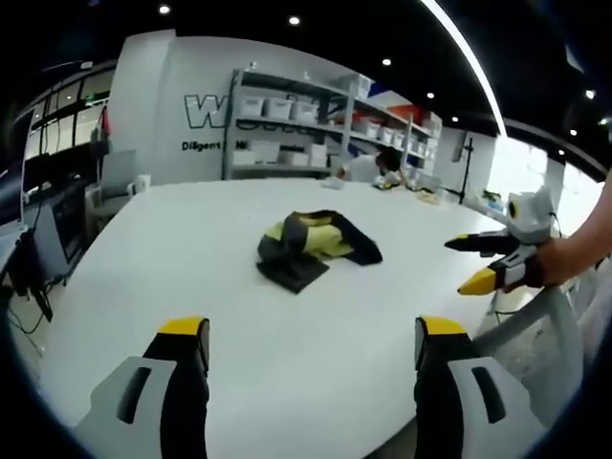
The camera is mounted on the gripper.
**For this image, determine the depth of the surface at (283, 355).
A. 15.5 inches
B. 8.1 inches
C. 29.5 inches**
B. 8.1 inches

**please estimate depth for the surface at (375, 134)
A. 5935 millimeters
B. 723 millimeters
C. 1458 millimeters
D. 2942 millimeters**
D. 2942 millimeters

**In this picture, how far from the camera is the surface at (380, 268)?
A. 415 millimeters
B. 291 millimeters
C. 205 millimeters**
A. 415 millimeters

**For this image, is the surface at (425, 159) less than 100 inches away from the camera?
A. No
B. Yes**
A. No

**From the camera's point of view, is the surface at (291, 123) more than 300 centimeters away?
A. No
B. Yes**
A. No

